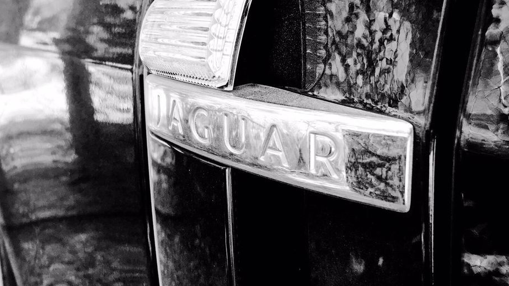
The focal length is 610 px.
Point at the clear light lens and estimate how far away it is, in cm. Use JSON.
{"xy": [199, 22], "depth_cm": 32.5}
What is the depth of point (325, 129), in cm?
29.3
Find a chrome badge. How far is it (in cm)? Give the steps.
Pixel: (288, 138)
Edge pixels: (144, 100), (410, 170)
Span in pixels = √((410 - 144)² + (170 - 100)²) = 275 px
Physical span ≈ 13.8 cm
Depth = focal length × physical span / span in pixels = 610 × 13.8 / 275 = 30.6 cm
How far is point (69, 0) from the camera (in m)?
0.442
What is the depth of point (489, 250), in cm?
28.3
